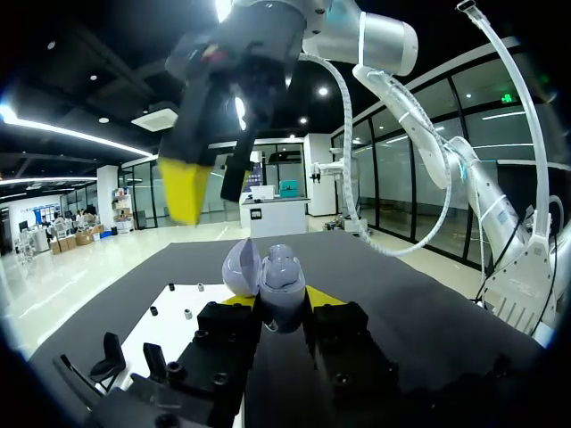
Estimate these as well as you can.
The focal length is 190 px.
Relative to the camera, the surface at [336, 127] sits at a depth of 424.5 centimetres.
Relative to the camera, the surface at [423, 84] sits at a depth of 148.0 centimetres.
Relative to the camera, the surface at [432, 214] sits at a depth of 200.1 centimetres.
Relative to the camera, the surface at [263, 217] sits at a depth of 248.8 centimetres.
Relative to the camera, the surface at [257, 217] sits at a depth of 246.9 centimetres.
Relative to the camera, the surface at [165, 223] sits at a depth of 466.7 centimetres.
